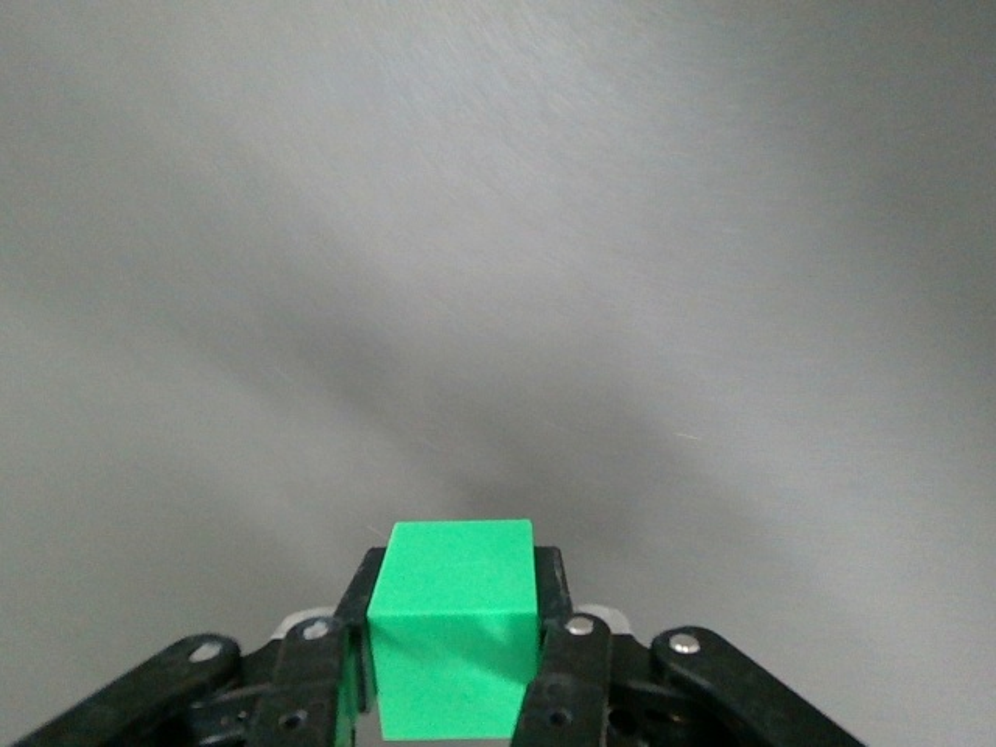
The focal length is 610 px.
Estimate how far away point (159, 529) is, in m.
0.260
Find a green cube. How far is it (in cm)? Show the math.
Position in the image: (455, 618)
Edges: (371, 629), (537, 629)
Apparent span = 537 - 371 = 166 px
Real span ≈ 3.4 cm
Distance from the camera = focal length · real span / apparent span = 610 · 3.4 / 166 = 12.5 cm
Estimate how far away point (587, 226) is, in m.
0.221
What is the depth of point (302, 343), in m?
0.237
